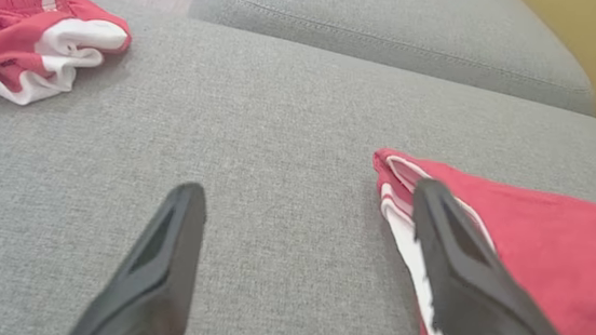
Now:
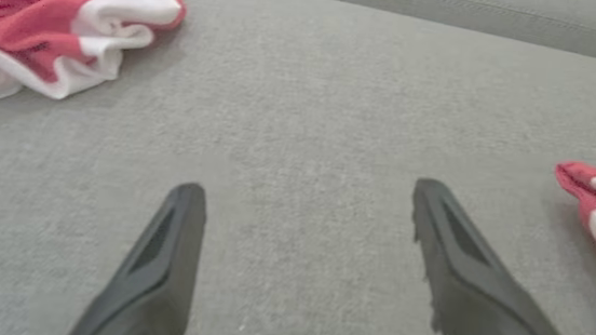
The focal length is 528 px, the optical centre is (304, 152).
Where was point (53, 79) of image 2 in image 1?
[18, 89]
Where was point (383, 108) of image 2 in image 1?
[291, 121]
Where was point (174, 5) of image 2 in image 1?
[121, 34]
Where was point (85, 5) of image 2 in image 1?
[47, 31]
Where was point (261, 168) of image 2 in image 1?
[186, 161]
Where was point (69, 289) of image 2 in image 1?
[29, 241]
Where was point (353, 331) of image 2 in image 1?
[248, 275]
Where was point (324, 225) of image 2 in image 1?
[233, 203]
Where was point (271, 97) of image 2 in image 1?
[199, 109]
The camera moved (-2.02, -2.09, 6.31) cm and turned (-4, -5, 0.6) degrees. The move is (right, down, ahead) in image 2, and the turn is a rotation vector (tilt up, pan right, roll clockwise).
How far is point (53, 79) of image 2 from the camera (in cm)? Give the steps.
Same point in image 1: (18, 89)
Lens distortion: small
Without the rotation = (18, 89) rotated by (4, 5, -0.6) degrees = (72, 57)
Shift in y = 57 − 79 = -22 px
Pixels from centre = 57 − 152 = -95 px
Depth = (focal length × move down − pixels from centre × move ahead) ÷ shift = (528 × (-2.09) − (-95) × 6.31) ÷ (-22) = (-1103.52 − (-599.45)) ÷ (-22) = -504.07 ÷ (-22) = 22.9 cm
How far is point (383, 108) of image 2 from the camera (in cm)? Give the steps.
Same point in image 1: (291, 121)
Lens distortion: small
Without the rotation = (291, 121) rotated by (4, 5, -0.6) degrees = (337, 84)
Shift in x = 337 − 383 = -46 px
Pixels from centre = 337 − 304 = 33 px
Depth = (focal length × move right − pixels from centre × move ahead) ÷ shift = (528 × (-2.02) − 33 × 6.31) ÷ (-46) = (-1066.56 − 208.23) ÷ (-46) = -1274.79 ÷ (-46) = 27.7 cm
